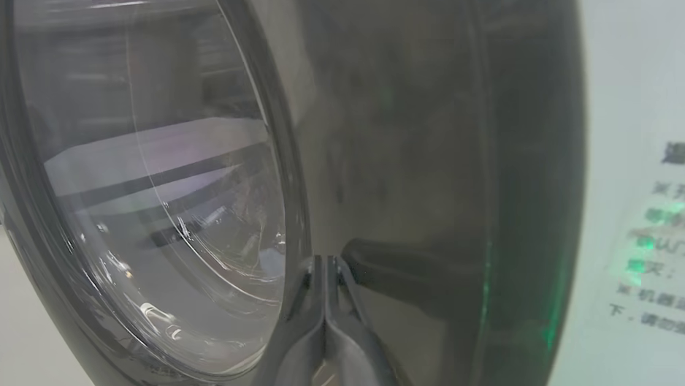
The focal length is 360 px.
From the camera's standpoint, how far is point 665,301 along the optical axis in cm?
9.1

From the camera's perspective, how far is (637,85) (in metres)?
0.085

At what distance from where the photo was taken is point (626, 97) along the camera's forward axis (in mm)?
87

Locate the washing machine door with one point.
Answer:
[139,186]

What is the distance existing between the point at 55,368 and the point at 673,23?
994 millimetres

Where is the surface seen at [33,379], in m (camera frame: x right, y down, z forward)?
(-0.645, 0.385, 0.639)

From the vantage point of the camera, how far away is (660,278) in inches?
3.57

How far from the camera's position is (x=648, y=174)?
0.290ft

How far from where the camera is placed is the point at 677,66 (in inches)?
3.17

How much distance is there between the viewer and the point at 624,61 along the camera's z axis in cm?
8.5

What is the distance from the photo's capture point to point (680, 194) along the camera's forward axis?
0.281ft

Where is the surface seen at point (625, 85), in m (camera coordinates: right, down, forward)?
(0.063, -0.024, 0.086)
